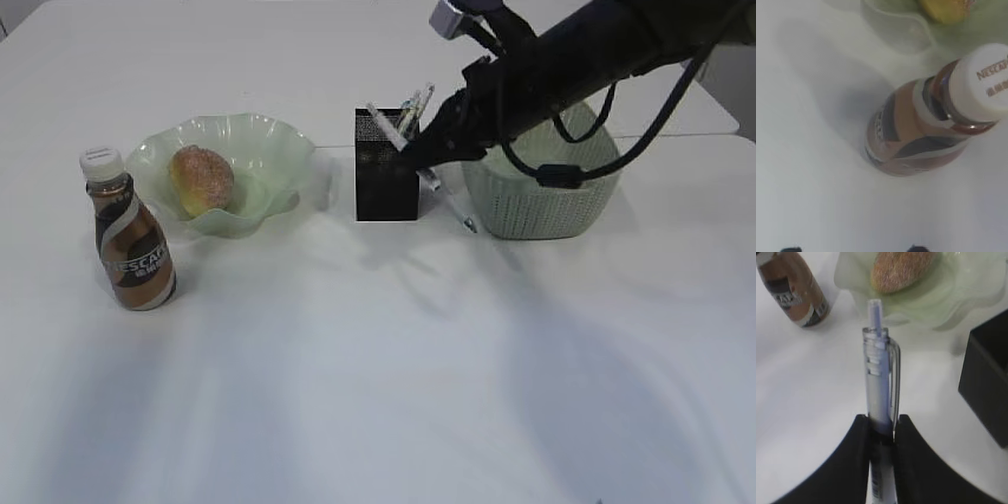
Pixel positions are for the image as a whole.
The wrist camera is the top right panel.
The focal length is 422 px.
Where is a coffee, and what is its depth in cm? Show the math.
Pixel: (932, 125)
Endpoints: (930, 76), (964, 147)
Span in pixels = √((964 − 930)² + (147 − 76)²) = 79 px
Real span ≈ 4.5 cm
Distance from the camera = focal length × real span ÷ span in pixels = 422 × 4.5 ÷ 79 = 24.0 cm
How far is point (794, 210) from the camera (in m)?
0.327
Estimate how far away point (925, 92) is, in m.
0.225
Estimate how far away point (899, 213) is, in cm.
34.0
